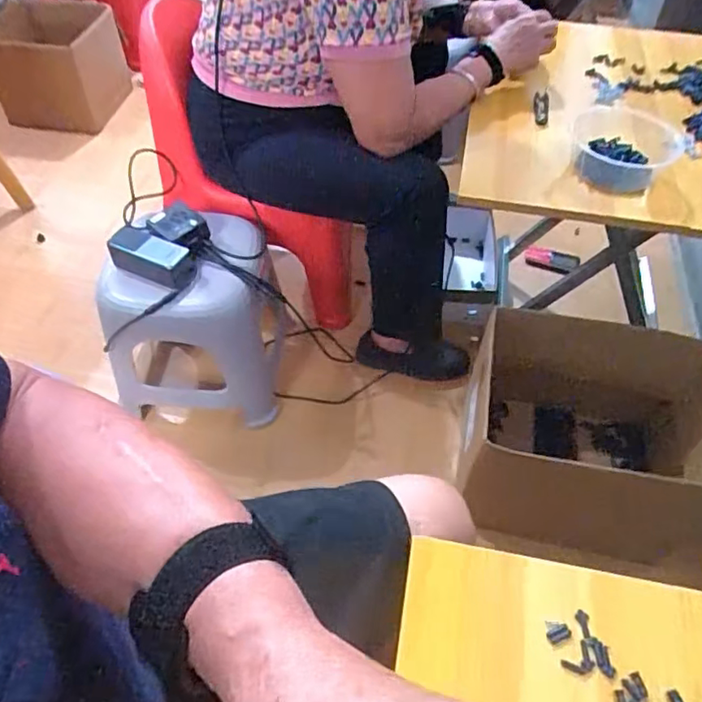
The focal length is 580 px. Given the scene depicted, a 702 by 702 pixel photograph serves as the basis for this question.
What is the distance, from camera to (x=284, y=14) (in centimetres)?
90.5

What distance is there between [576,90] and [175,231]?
28.61 inches

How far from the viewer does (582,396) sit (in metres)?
1.099

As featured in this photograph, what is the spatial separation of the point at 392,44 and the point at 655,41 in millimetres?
538

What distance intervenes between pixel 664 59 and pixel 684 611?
3.340 feet

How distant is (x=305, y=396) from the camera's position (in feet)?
4.010

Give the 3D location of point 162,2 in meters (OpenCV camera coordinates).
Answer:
(-0.357, -0.659, 1.100)

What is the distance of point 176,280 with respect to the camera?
38.53 inches

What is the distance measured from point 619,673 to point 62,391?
428 millimetres

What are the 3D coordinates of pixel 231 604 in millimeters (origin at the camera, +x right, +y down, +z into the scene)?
(-44, 93, 215)

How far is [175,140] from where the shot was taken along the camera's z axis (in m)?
1.127

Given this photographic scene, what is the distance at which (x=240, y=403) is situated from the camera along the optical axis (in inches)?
42.85

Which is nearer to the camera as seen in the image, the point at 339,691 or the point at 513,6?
the point at 339,691

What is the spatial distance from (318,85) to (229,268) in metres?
0.342

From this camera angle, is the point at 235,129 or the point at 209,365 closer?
the point at 235,129

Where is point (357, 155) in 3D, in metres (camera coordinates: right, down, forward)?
(0.012, -0.346, 1.032)

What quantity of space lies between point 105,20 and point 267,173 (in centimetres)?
125.4

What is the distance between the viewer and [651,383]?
1.029 m

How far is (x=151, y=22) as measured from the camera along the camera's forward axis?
3.644 feet

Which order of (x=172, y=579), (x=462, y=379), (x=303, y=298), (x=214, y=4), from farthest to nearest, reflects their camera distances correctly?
1. (x=303, y=298)
2. (x=462, y=379)
3. (x=214, y=4)
4. (x=172, y=579)

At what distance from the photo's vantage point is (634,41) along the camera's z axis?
3.465ft

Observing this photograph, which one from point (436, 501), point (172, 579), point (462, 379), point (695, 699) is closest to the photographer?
point (172, 579)

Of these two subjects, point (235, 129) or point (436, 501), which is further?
point (235, 129)
